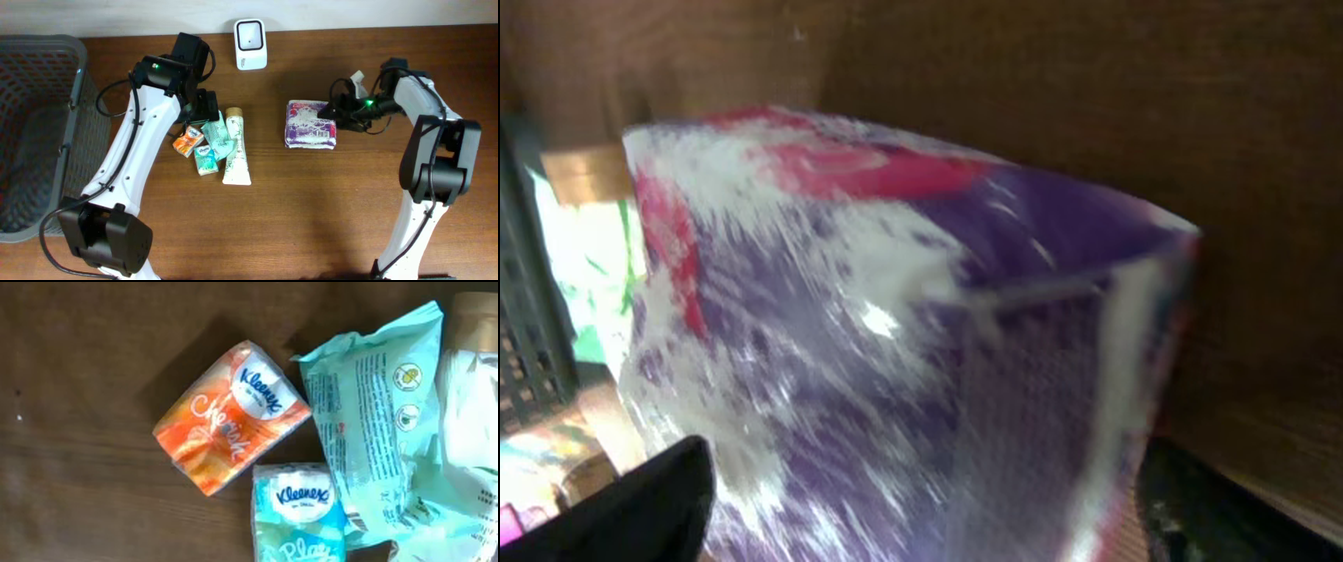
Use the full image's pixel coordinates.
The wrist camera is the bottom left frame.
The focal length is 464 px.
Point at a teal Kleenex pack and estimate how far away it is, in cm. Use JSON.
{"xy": [301, 534], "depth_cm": 25.4}
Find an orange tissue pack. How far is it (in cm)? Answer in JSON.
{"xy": [233, 419], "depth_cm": 25.1}
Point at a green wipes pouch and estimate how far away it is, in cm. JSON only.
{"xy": [379, 419], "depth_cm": 22.4}
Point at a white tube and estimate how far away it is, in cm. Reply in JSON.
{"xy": [464, 505], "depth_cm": 22.7}
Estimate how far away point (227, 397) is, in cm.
25.0
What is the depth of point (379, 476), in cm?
23.1
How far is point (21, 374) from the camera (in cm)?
28.1
